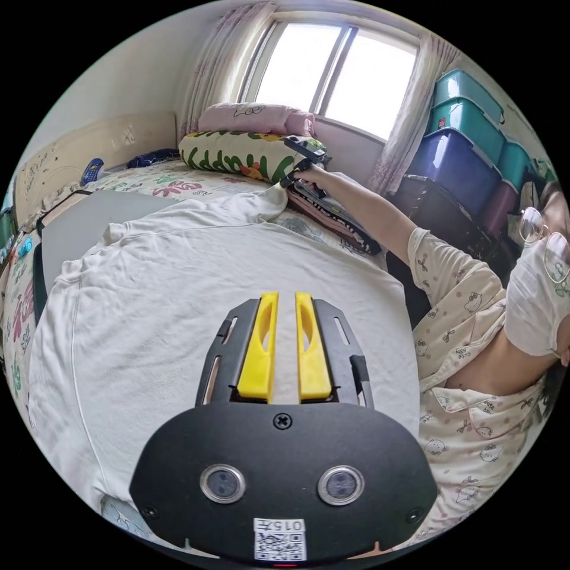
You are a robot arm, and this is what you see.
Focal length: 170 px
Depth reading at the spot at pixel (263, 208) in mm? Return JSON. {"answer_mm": 674}
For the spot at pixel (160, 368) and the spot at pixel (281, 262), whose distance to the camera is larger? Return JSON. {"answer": "spot at pixel (281, 262)"}
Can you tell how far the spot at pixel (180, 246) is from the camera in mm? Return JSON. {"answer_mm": 362}
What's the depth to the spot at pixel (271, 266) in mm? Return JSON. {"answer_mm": 396}
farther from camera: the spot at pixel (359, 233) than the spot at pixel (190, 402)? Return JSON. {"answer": true}
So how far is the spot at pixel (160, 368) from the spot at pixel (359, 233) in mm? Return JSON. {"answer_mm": 755}
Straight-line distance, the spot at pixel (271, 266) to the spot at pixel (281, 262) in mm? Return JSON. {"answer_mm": 33}
